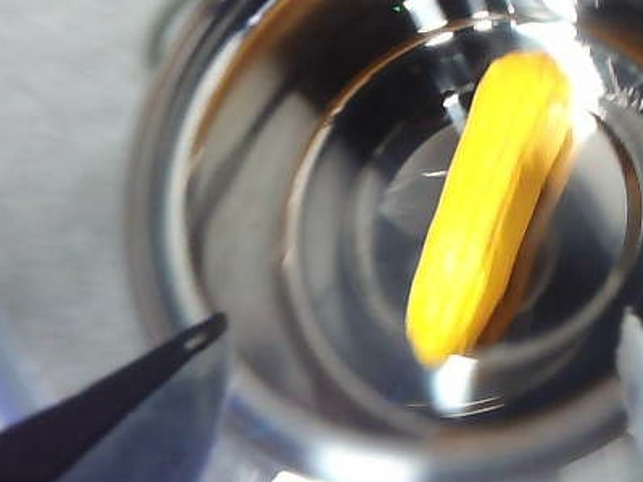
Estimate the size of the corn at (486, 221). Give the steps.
Physical size ≈ 13.4 cm
Opposite edges: (437, 363), (545, 54)
Apparent size = √((545 − 437)² + (363 − 54)²) = 327 px
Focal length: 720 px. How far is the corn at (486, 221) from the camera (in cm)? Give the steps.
Depth = focal length × physical size / apparent size = 720 × 13.4 / 327 = 29.5 cm
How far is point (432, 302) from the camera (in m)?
0.28
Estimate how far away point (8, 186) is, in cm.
48.6
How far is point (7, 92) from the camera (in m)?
0.52
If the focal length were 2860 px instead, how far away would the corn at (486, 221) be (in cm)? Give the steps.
Depth = focal length × physical size / apparent size = 2860 × 13.4 / 327 = 117.2 cm
